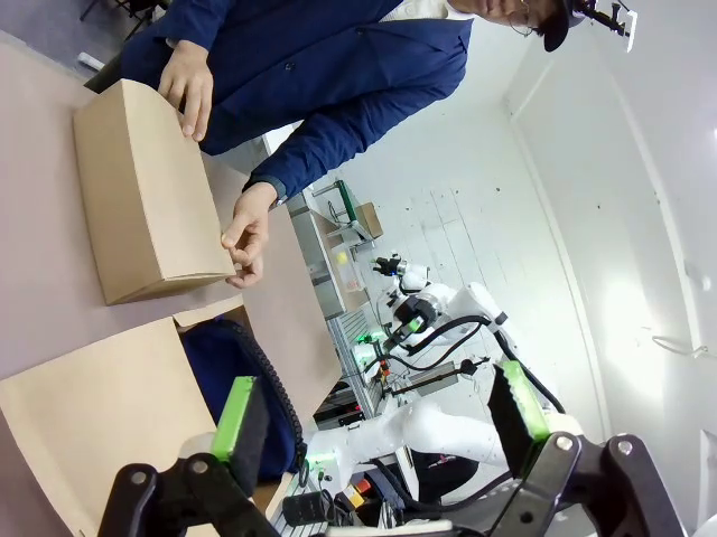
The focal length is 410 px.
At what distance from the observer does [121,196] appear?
0.36 metres

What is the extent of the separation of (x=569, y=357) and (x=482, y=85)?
93.17 inches

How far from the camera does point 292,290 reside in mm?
1029

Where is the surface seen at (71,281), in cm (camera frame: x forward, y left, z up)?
(33.6, 28.7, -0.7)

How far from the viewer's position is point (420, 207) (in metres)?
3.35

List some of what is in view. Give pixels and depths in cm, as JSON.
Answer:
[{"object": "pouch", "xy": [219, 358], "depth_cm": 45.1}]

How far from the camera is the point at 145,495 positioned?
3.02 inches

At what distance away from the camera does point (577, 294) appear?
3.04m

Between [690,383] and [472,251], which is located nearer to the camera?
[690,383]

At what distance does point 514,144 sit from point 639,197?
4.892 feet

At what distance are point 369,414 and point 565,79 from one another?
244.1 cm

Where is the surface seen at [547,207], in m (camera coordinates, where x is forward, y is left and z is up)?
(3.151, -1.594, 0.565)

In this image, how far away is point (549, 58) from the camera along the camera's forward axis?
231.8cm

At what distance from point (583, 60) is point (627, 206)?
939mm

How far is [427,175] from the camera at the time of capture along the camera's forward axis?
10.979 ft

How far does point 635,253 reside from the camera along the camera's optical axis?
212.5 centimetres

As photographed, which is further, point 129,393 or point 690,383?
point 690,383

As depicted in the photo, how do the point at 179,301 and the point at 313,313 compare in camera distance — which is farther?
the point at 313,313
